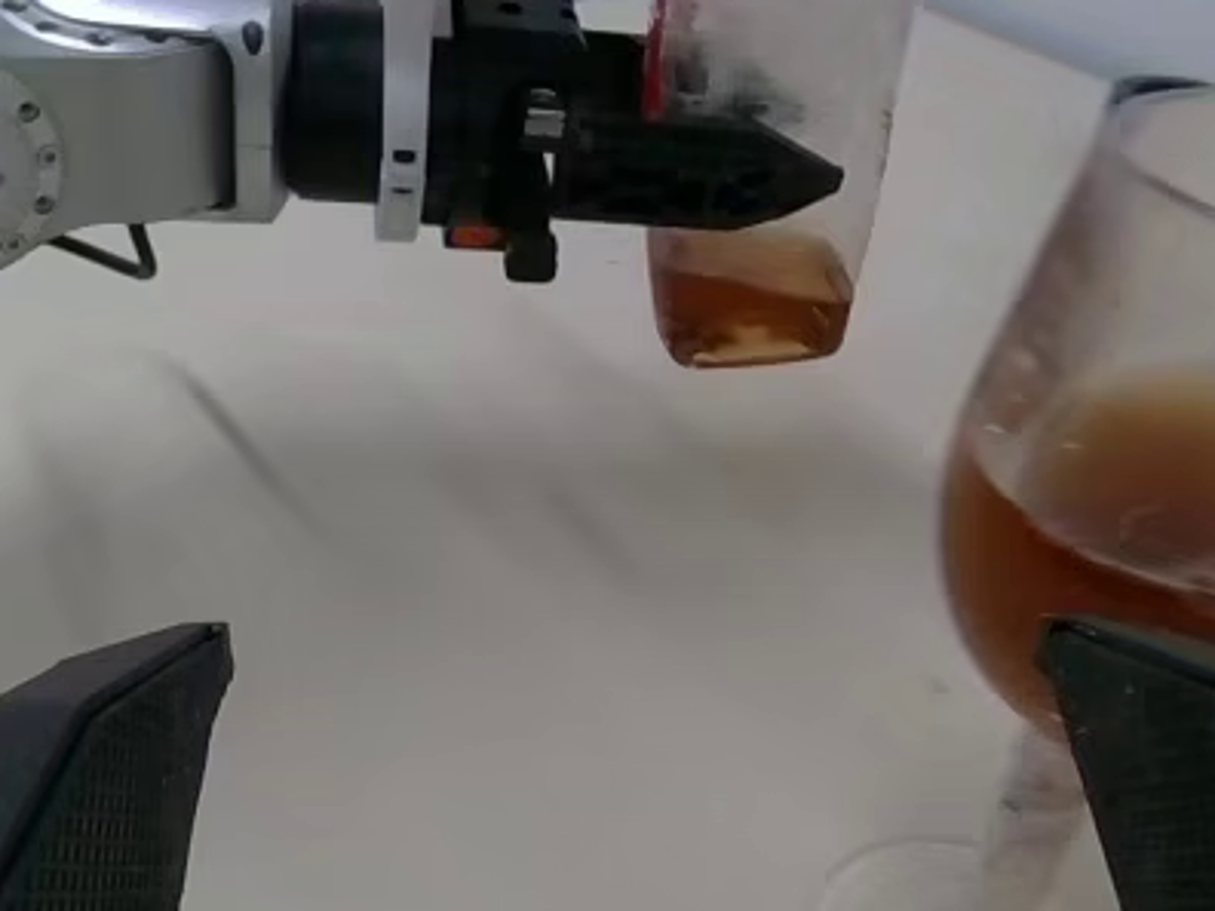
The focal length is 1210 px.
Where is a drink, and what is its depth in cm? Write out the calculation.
Pixel: (737, 299)
Edge pixels: (655, 299), (851, 299)
Apparent size = 851 − 655 = 196 px
True size ≈ 5.5 cm
Depth = focal length × true size ÷ apparent size = 1210 × 5.5 ÷ 196 = 34.0 cm
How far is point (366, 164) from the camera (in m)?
0.306
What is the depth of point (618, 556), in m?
0.361
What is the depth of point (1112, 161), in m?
0.152
